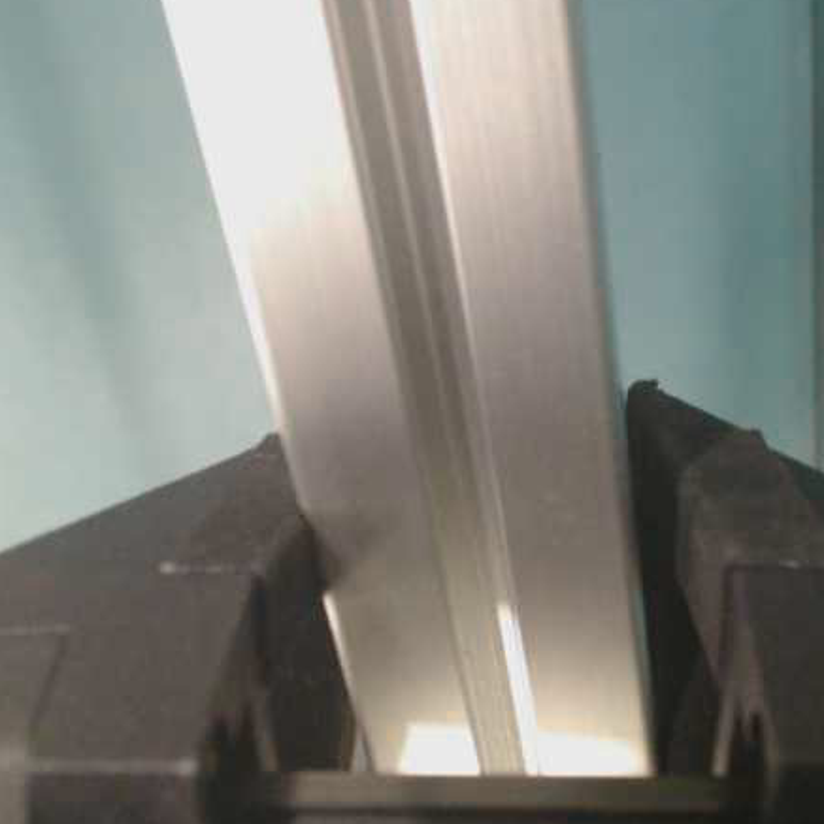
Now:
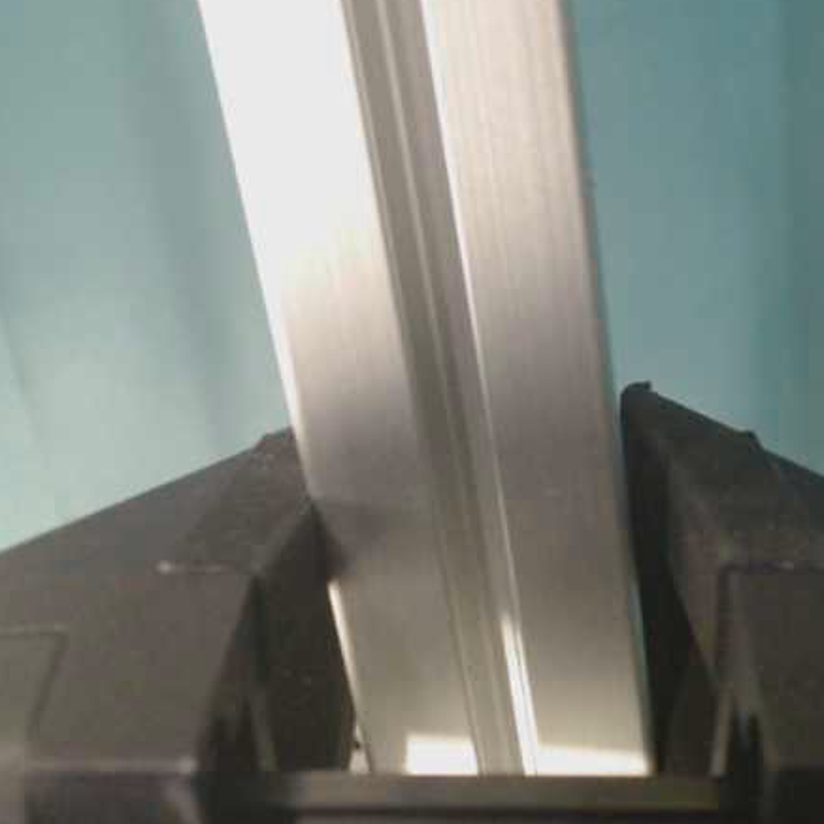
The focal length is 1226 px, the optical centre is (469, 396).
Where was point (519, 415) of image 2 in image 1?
moved
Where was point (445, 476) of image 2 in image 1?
moved
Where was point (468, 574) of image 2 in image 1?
moved
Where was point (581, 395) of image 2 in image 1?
moved
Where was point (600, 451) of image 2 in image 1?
moved
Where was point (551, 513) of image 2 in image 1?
moved
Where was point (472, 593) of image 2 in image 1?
moved
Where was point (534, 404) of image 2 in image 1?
moved
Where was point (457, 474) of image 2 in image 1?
moved
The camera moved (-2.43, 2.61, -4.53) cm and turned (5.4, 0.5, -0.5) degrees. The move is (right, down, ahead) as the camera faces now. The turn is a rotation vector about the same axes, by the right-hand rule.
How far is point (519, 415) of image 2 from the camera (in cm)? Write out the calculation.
Same point in image 1: it moved, so can't triangulate
Depth by eye ≈ 11.5 cm
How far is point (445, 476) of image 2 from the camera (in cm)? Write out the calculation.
Same point in image 1: it moved, so can't triangulate
Depth by eye ≈ 11.8 cm
